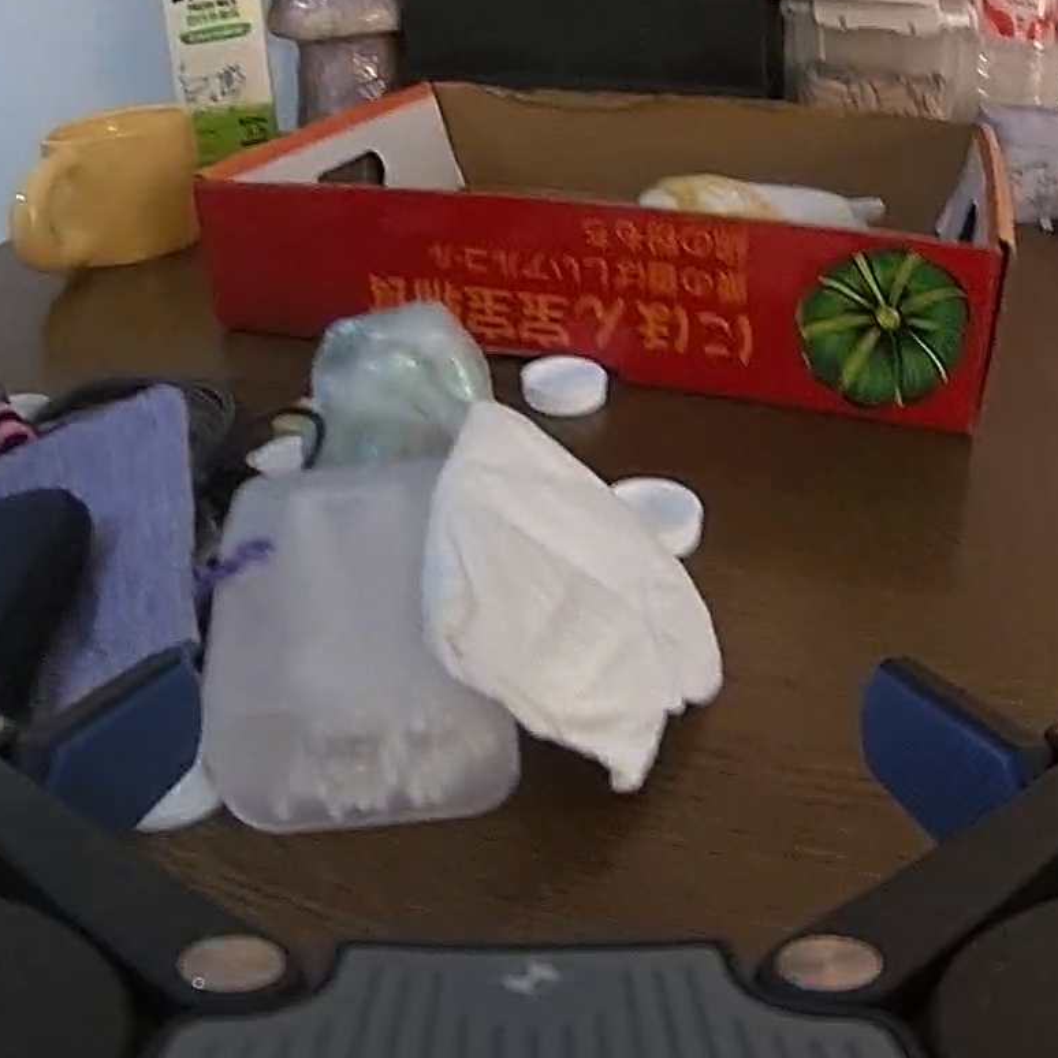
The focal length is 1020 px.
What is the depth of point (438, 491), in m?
0.222
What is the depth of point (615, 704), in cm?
19.9
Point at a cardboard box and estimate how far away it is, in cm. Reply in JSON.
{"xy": [480, 201], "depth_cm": 36.6}
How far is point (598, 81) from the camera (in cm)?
65.2
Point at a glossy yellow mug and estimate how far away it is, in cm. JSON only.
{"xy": [108, 194], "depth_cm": 52.6}
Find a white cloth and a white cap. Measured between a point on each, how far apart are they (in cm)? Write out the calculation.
White cloth: pixel (557, 608), depth ≈ 20.4 cm
White cap: pixel (565, 386), depth ≈ 36.8 cm
Offset across the image ≈ 5.2 cm
Depth offset = 36.8 - 20.4 = 16.4 cm
Straight-line distance = sqrt(offset across the image^2 + depth offset^2) = sqrt(5.2^2 + 16.4^2) = 17.2 cm
